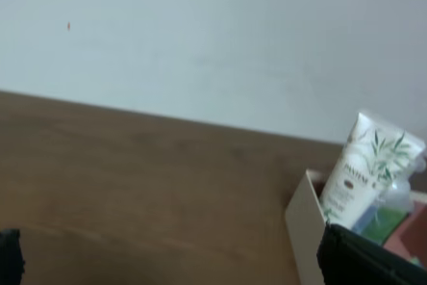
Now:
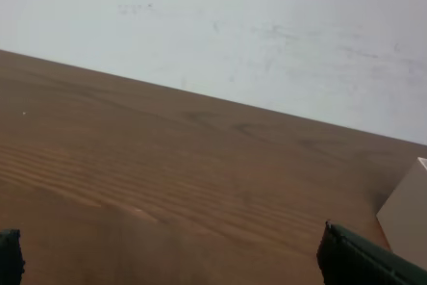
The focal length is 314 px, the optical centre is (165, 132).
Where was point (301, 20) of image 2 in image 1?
[226, 50]
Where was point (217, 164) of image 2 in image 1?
[160, 183]
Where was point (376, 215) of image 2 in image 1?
[284, 213]
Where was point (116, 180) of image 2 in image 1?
[75, 209]
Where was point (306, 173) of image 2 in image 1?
[233, 183]
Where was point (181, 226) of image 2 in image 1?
[129, 243]
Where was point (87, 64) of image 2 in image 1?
[43, 92]
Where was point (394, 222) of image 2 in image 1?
[293, 221]
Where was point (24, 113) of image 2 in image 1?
out of view
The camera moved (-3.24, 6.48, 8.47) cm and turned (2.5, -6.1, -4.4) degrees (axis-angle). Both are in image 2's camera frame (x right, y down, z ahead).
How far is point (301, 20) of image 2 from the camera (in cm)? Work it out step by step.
In image 1: (226, 50)
Lens distortion: small
Corrected for the turn = (226, 50) rotated by (-2.5, 6.1, 4.4) degrees = (266, 69)
Parallax in y = 69 - 20 = 49 px
Pixels from centre = 69 - 132 = -63 px
Depth = (focal length × move down - pixels from centre × move ahead) / parallax = (314 × 6.48 - (-63) × 8.47) / 49 = (2034.72 - (-533.61)) / 49 = 2568.33 / 49 = 52.4 cm
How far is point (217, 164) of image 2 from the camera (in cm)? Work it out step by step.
In image 1: (160, 183)
Lens distortion: small
Corrected for the turn = (160, 183) rotated by (-2.5, 6.1, 4.4) degrees = (189, 198)
Parallax in y = 198 - 164 = 34 px
Pixels from centre = 198 - 132 = 66 px
Depth = (focal length × move down - pixels from centre × move ahead) / parallax = (314 × 6.48 - 66 × 8.47) / 34 = (2034.72 - 559.02) / 34 = 1475.7 / 34 = 43.4 cm
